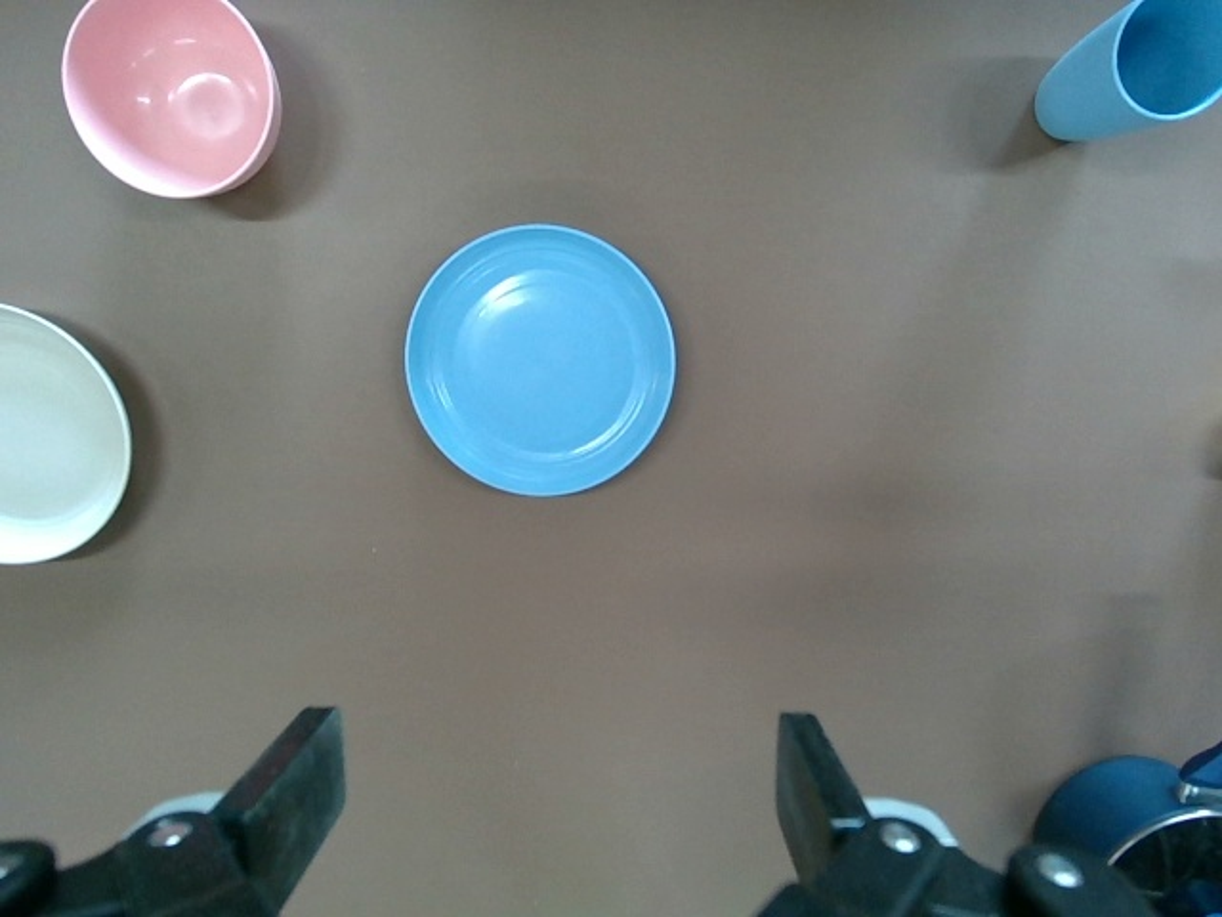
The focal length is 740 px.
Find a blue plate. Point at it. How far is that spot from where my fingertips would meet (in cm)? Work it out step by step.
Where the fingertips would meet: pixel (567, 730), depth ≈ 16.4 cm
Blue plate: pixel (539, 362), depth ≈ 56.4 cm
Forward = object depth − fingertip depth = 56.4 − 16.4 = 40.0 cm
Right of the fingertips ≈ -4.7 cm
Down from the fingertips ≈ -13.6 cm
Distance = √(forward² + right² + down²) = √(40.0² + (-4.7)² + (-13.6)²) = 42.5 cm
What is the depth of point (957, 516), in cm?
59.6
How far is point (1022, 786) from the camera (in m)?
0.642
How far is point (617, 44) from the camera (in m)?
0.528
